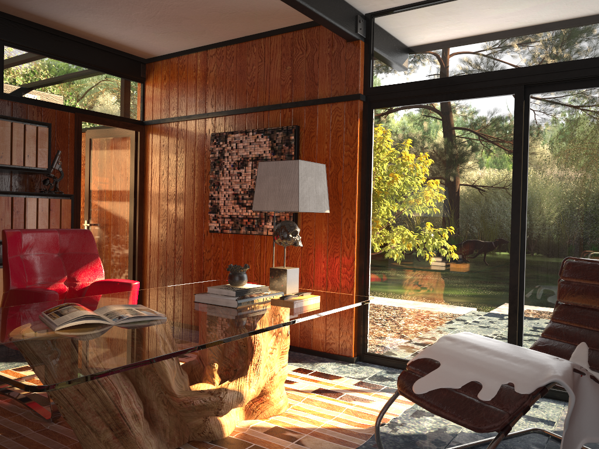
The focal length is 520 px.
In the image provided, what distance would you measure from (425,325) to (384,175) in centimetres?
111

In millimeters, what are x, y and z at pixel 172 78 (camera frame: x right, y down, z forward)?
(-1194, -1376, 4891)

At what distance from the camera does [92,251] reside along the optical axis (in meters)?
3.31

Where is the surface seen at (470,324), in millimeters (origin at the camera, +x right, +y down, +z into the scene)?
(1128, 661, 3419)

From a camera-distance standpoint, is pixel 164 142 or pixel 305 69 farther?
pixel 164 142

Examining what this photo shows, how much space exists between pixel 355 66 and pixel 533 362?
8.35 feet

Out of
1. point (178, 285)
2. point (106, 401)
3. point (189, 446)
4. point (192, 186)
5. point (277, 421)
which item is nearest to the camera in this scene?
point (106, 401)

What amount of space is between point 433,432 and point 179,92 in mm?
3665

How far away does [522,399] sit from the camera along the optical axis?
180 centimetres

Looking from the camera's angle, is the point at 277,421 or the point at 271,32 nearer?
the point at 277,421

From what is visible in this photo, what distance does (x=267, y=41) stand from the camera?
4265 mm

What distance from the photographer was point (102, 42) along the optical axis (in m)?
4.61

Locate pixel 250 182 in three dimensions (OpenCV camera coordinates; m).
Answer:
(-0.41, -0.34, 4.27)

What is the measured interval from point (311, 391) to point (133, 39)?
3328 mm

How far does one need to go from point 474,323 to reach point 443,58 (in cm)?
179

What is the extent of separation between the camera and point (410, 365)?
7.39 ft

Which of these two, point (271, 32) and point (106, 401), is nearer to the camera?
point (106, 401)

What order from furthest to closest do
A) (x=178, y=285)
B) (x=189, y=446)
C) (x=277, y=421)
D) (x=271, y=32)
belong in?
(x=271, y=32) → (x=178, y=285) → (x=277, y=421) → (x=189, y=446)

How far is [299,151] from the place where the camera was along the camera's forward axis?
4.08 m

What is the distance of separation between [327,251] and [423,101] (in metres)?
1.28

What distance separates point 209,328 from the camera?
1957 millimetres

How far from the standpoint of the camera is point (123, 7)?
382 cm

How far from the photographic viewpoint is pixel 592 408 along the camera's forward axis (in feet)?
6.45
